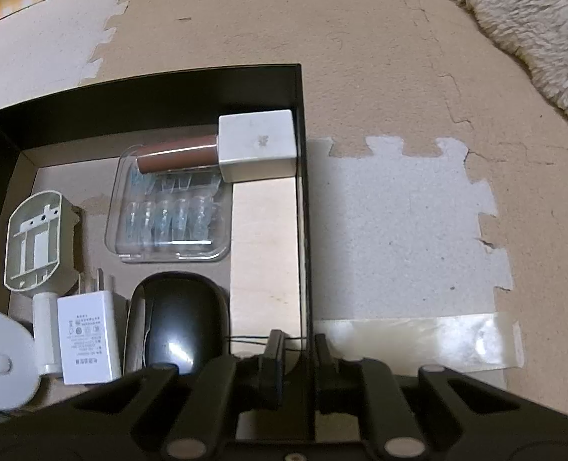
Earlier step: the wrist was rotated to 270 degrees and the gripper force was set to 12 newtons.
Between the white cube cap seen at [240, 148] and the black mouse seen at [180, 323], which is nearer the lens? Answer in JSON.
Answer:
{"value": "black mouse"}
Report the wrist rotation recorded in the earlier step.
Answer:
270 degrees
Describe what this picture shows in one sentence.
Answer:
A black-rimmed box holding assorted small items, including a black mouse, a white plug adapter and a clear plastic case, sits on a worn beige floor of interlocking mats with gripper jaws in the foreground.
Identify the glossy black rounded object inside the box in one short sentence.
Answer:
It looks like a computer mouse.
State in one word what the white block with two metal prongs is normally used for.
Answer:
Charging
